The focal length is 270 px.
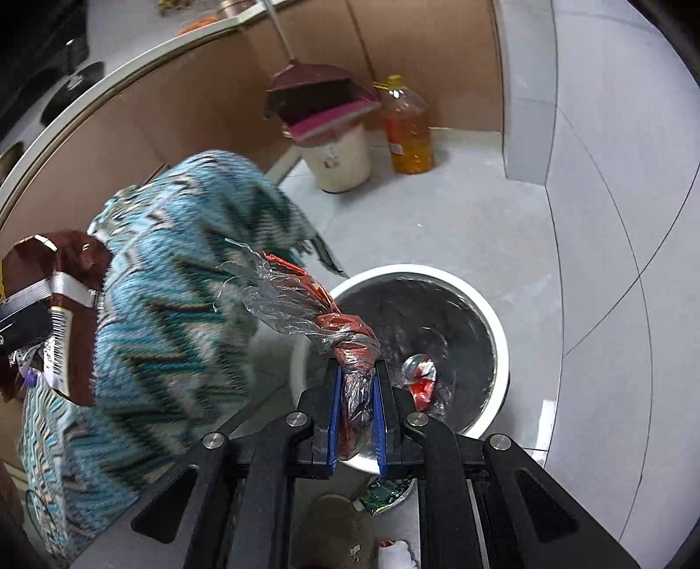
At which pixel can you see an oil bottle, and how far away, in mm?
(406,131), 726 mm

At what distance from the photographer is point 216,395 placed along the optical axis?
0.19 m

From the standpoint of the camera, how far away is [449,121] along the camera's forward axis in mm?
806

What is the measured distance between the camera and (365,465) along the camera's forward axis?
0.23 meters

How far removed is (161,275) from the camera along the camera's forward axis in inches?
6.49

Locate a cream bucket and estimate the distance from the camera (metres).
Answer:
(341, 158), 0.776 metres

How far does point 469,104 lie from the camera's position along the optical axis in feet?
2.34

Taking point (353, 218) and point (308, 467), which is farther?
point (353, 218)

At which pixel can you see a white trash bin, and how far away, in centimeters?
(499, 332), 25.9 centimeters

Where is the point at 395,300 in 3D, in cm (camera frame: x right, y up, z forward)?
(5.5, -0.3, 37.7)

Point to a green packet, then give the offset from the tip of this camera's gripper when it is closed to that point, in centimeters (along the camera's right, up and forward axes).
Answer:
(385, 489), offset (5.1, -30.5, 26.2)

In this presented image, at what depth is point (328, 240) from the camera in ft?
2.60

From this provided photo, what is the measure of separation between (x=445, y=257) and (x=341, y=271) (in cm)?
32.7

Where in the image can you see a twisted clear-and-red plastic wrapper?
(297, 298)

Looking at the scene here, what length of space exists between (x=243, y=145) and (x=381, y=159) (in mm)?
542

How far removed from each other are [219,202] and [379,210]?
0.64 m

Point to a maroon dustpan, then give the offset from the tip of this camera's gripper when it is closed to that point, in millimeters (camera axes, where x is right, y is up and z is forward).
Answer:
(319, 96), offset (-115, 653, 521)

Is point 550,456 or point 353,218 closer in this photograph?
point 550,456

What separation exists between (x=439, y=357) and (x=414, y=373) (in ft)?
0.18

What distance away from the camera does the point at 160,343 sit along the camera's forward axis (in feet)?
0.50

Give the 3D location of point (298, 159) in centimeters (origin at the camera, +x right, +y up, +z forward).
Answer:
(-28.0, 66.5, 115.4)

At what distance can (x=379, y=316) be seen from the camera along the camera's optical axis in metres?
0.40

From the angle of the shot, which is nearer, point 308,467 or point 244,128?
point 308,467
